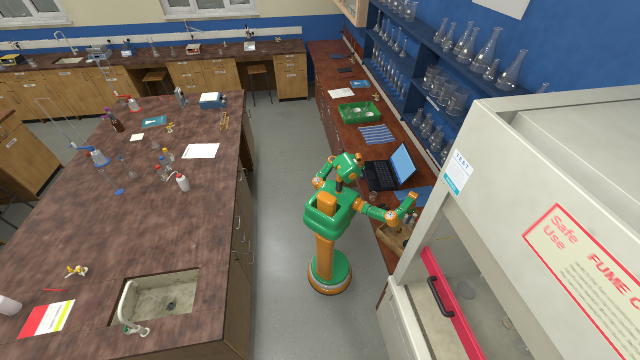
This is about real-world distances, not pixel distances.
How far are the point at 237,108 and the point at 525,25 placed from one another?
2.561 m

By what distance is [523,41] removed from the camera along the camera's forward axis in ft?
4.266

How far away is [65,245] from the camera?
67.20 inches

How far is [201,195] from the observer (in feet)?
6.588

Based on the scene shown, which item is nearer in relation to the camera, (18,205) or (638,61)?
(638,61)

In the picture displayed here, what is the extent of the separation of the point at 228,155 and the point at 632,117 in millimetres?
2360

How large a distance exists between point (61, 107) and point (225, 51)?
2826 mm

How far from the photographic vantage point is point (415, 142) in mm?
2505

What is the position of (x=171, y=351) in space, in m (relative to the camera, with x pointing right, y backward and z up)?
(-0.836, -1.436, -0.965)

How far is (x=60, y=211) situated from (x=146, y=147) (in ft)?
2.648

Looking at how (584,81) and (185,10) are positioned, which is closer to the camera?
(584,81)

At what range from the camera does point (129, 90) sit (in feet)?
13.588

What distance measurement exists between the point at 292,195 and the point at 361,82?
175.3 centimetres

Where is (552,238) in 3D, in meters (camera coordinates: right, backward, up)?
(0.515, -0.566, -0.130)

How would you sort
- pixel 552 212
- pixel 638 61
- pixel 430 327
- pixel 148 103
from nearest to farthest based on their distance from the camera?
pixel 552 212
pixel 638 61
pixel 430 327
pixel 148 103

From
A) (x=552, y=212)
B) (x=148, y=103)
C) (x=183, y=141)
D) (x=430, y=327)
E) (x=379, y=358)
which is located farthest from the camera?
(x=148, y=103)

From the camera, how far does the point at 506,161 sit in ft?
2.171

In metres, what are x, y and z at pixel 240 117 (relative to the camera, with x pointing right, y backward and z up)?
(-0.867, -2.783, 0.681)

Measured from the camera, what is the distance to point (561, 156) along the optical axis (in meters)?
0.612

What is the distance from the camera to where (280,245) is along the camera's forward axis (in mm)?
2704

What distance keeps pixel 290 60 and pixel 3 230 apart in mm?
4171

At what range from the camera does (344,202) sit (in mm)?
1599

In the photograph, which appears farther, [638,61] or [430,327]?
[430,327]
